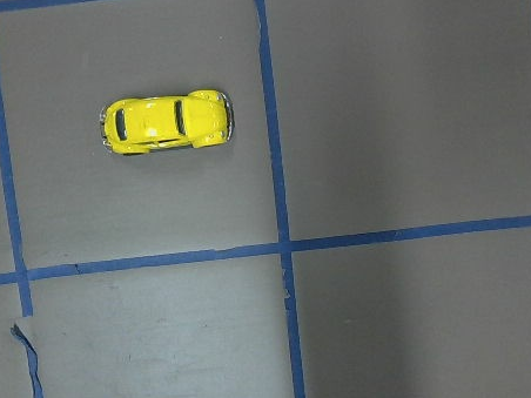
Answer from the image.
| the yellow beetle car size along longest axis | 11.4 centimetres |
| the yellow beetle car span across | 4.4 centimetres |
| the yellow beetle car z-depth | 45.7 centimetres |
